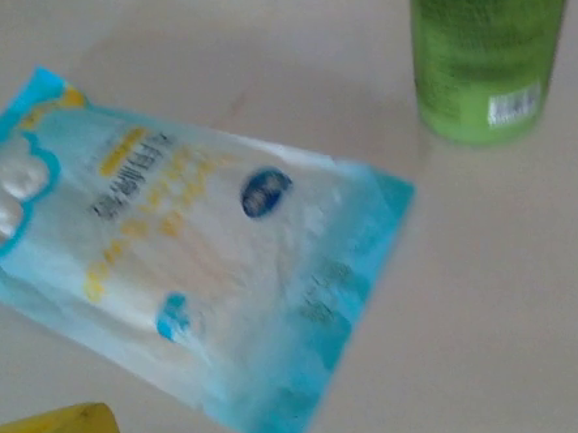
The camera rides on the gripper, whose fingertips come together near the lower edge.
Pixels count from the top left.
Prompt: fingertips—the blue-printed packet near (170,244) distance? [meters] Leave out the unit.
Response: 0.104

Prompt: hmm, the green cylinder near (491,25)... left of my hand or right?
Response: right

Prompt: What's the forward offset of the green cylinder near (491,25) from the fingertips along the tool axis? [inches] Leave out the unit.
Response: 3.6

